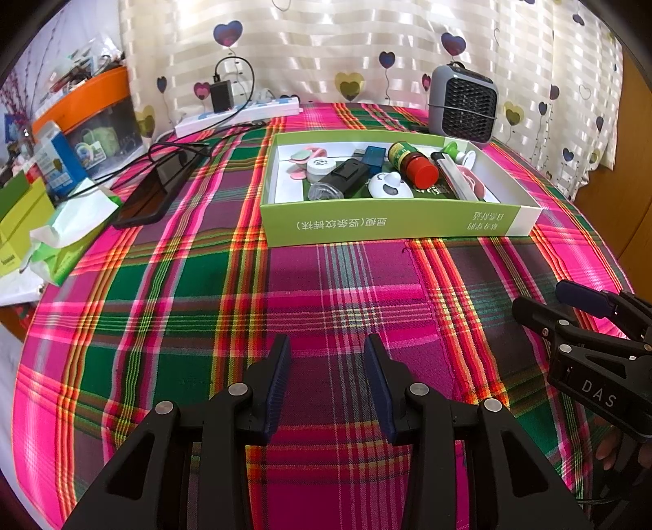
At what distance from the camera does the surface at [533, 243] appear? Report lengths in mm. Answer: Around 179 mm
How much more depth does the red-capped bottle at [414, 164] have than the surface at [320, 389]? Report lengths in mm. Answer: Around 92 mm
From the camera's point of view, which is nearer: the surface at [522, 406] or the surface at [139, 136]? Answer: The surface at [522, 406]
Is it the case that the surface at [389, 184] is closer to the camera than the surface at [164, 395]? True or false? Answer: False
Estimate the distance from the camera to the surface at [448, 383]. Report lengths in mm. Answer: Around 110 mm
